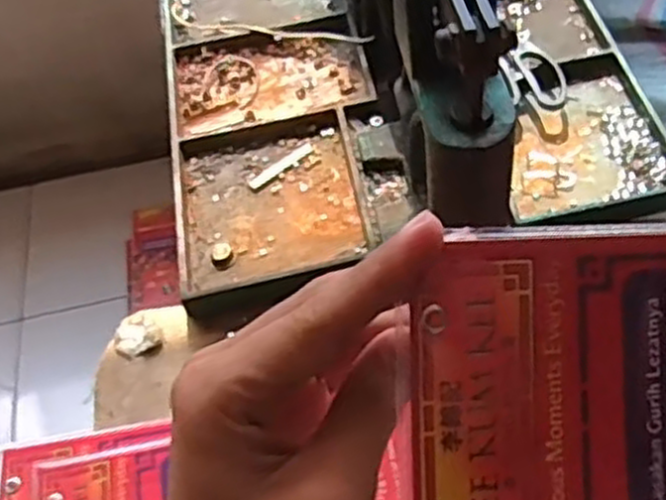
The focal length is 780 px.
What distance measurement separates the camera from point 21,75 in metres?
1.501

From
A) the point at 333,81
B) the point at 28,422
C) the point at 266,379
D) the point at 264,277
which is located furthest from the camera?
the point at 28,422

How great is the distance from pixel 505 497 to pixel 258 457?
0.077 metres

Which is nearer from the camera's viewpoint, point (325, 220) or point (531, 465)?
point (531, 465)

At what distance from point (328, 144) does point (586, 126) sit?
197 mm

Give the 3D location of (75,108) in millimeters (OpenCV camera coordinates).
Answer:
(-497, -276, 1573)

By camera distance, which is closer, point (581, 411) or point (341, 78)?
point (581, 411)

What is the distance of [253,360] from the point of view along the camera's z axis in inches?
8.90

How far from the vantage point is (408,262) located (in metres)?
0.219

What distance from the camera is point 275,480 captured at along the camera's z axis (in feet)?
0.753

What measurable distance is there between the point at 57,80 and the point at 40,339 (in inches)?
18.91

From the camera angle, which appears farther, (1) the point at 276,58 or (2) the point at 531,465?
(1) the point at 276,58

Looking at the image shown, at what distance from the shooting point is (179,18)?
28.17 inches

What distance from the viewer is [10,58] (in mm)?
1471

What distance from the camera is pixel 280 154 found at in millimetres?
599

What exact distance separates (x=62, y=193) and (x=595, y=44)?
1.314 meters

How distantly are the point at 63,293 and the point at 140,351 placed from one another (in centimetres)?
109.1

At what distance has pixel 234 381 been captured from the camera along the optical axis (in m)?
0.225

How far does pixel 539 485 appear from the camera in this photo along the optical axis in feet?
0.786

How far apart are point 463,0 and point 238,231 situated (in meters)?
0.301

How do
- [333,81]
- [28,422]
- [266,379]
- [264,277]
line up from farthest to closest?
[28,422]
[333,81]
[264,277]
[266,379]

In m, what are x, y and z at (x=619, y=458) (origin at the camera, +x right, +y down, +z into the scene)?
(0.089, 0.065, 0.240)

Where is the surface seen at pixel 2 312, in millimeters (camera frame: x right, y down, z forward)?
(-595, 112, 1496)
